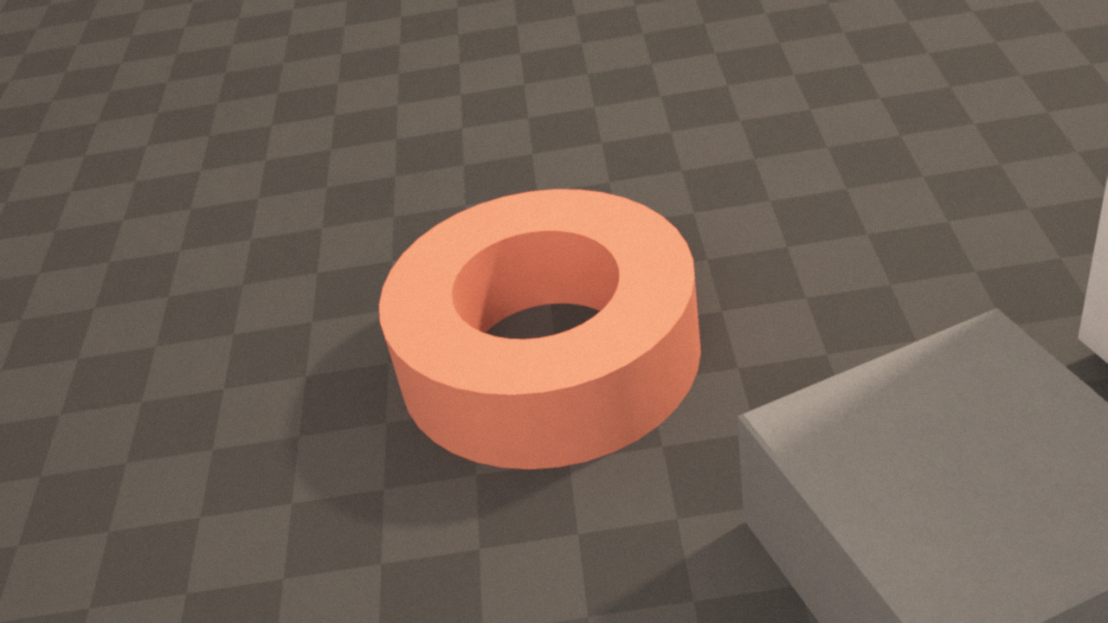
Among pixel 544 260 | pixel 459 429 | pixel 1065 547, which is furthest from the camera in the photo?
pixel 544 260

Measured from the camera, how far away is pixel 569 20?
0.351 m

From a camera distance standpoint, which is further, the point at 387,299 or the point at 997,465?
the point at 387,299

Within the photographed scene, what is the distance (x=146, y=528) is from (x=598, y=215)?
10.4 centimetres

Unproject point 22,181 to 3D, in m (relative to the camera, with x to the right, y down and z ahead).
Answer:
(-0.140, -0.034, 0.325)

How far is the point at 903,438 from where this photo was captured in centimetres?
18.2

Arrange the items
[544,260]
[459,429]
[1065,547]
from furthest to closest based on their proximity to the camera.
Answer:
[544,260]
[459,429]
[1065,547]

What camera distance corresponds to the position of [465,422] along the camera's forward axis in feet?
0.721

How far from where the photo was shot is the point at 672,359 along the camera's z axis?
0.728 feet

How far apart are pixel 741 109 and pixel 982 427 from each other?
0.140 meters

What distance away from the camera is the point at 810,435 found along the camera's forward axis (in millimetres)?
185

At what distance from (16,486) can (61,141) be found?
133 millimetres

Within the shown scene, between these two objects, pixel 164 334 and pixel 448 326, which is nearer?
pixel 448 326

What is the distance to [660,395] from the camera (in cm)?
22.4

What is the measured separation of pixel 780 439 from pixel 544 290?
3.23 inches

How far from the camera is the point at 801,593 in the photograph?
0.633 ft

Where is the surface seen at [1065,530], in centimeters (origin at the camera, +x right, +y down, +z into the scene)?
(6.9, 2.9, 16.6)

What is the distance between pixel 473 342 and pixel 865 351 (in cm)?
7.4

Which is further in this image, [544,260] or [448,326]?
[544,260]

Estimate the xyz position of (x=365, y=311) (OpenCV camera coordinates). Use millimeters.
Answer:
(-40, 0, 264)

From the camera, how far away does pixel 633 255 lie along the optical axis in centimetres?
23.5

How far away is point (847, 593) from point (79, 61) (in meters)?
0.297

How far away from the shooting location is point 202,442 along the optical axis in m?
0.240
